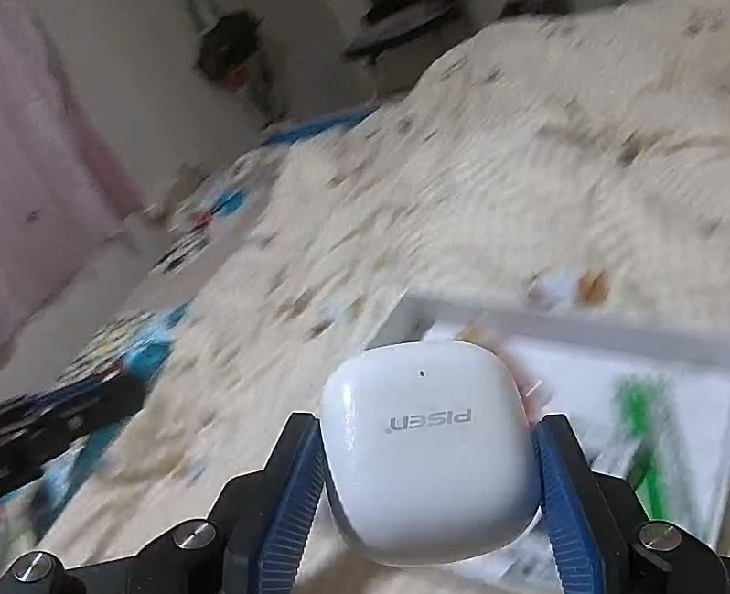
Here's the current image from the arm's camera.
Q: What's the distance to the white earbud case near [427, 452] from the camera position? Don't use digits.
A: eleven centimetres
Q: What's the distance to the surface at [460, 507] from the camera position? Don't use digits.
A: ten centimetres
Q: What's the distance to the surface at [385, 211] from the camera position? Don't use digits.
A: eighty-one centimetres
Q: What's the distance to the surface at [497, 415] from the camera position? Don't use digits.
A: eleven centimetres
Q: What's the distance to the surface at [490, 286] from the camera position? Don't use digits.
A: forty-six centimetres
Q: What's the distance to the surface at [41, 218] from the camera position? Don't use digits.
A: one hundred fifty-three centimetres
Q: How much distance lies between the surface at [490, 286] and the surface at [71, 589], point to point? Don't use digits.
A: forty-two centimetres
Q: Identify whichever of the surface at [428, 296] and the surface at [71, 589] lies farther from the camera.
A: the surface at [428, 296]
